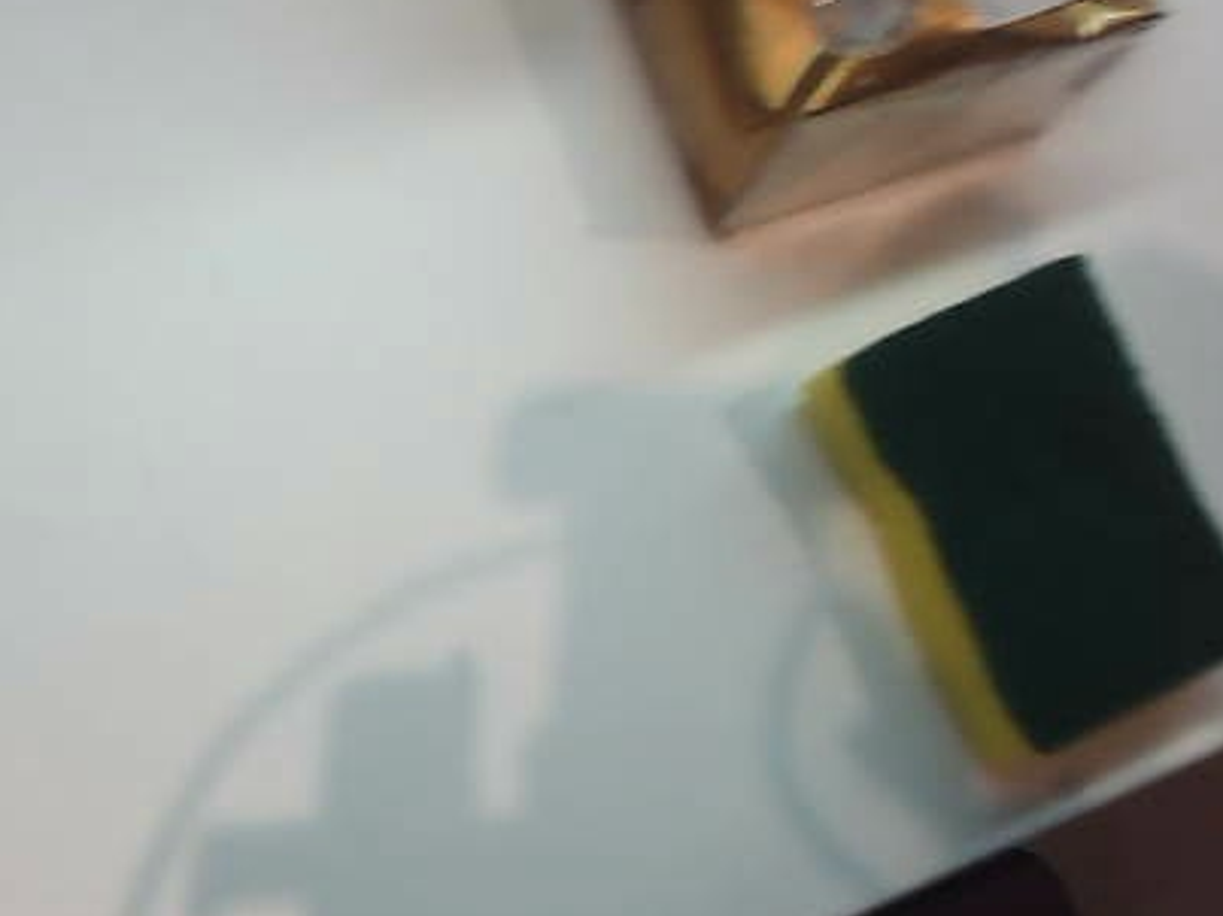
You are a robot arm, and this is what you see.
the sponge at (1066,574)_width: 2.8 in.
